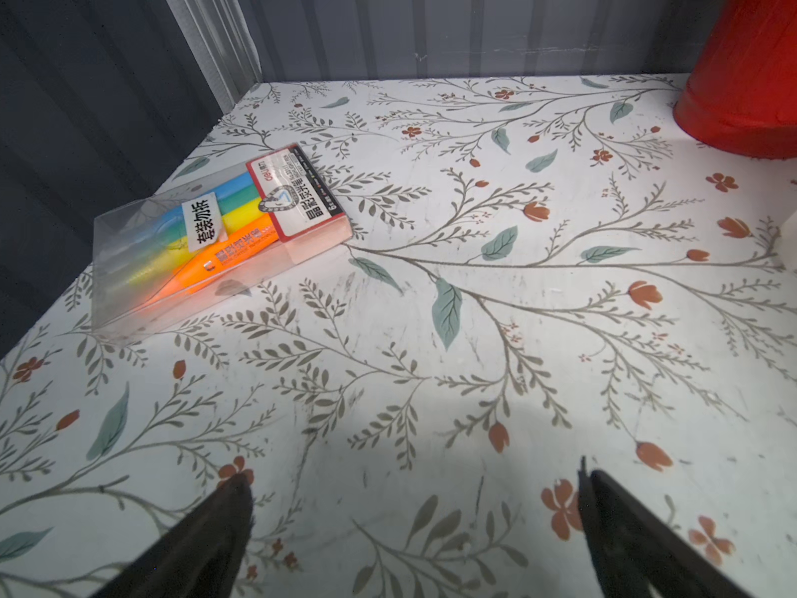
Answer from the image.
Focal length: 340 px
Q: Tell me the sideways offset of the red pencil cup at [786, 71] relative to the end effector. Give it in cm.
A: 20.8 cm right.
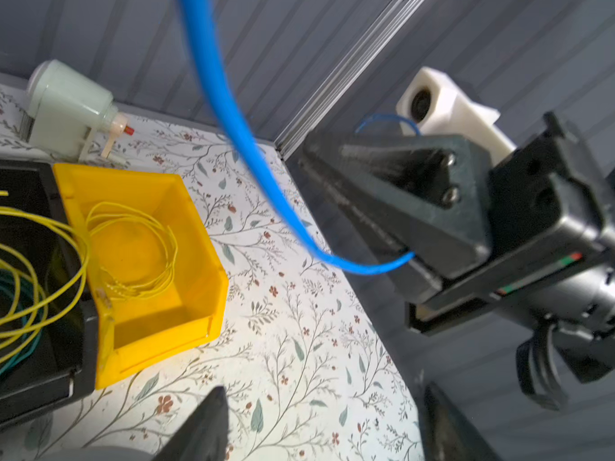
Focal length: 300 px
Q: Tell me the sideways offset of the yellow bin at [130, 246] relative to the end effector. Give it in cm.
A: 22.0 cm left.
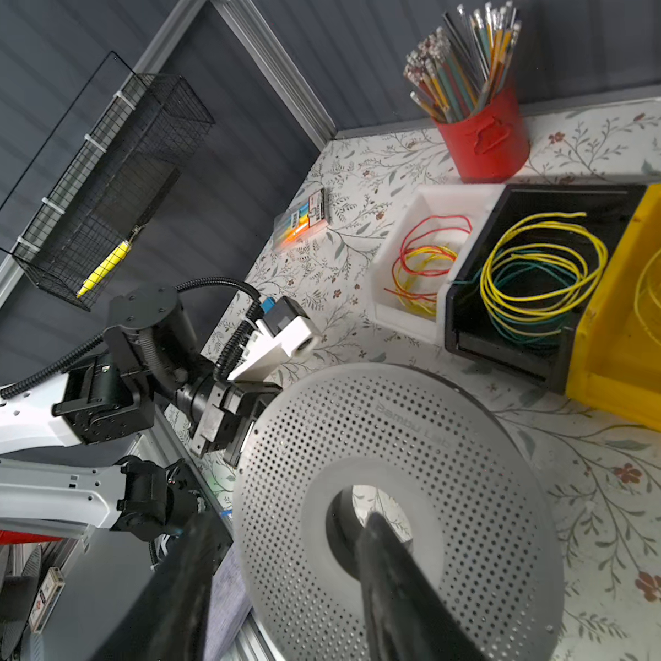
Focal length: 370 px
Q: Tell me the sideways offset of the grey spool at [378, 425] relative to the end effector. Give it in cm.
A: 5.6 cm right.
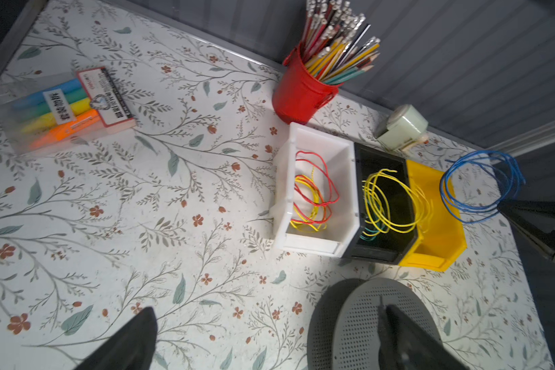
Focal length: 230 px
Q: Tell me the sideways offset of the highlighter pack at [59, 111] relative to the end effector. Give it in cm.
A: 27.4 cm left.
